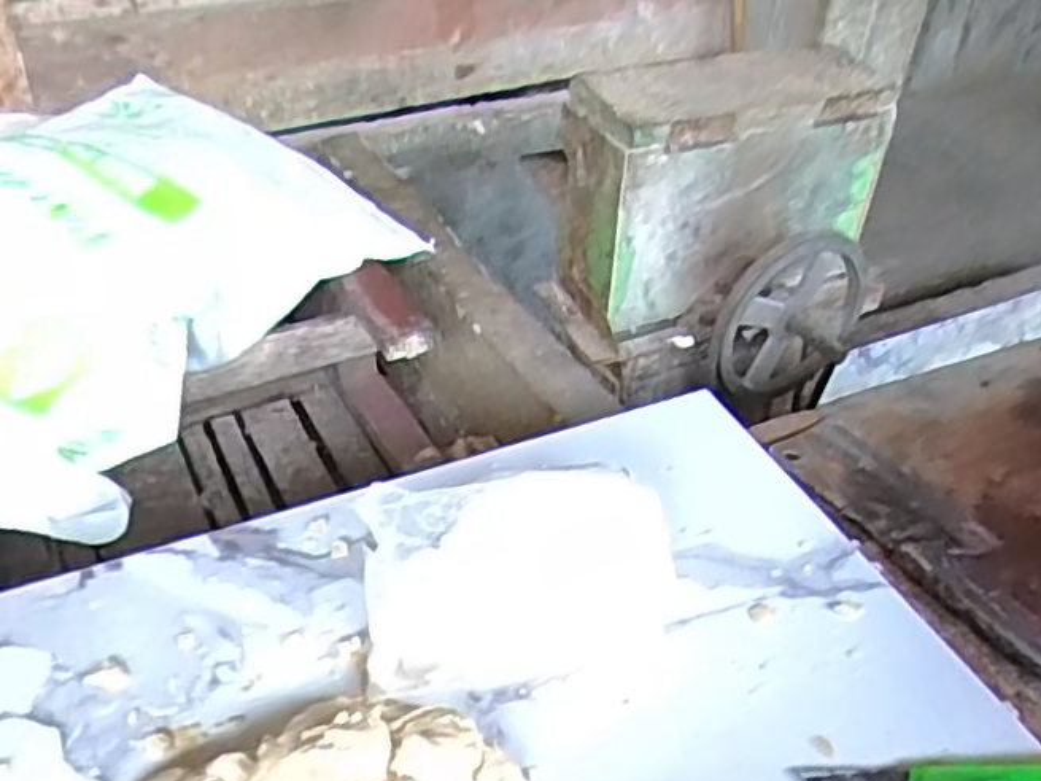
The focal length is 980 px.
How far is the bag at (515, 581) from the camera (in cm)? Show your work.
Opposite edges: (364, 581), (675, 581)
Actual size ≈ 16.6 cm
Size in pixels = 675 - 364 = 311 px
Depth = focal length * actual size / size in pixels = 980 * 16.6 / 311 = 52.3 cm
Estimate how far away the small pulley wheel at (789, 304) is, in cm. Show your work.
Opposite edges: (788, 238), (788, 391)
Actual size ≈ 16.2 cm
Size in pixels = 391 - 238 = 153 px
Depth = focal length * actual size / size in pixels = 980 * 16.2 / 153 = 103.8 cm
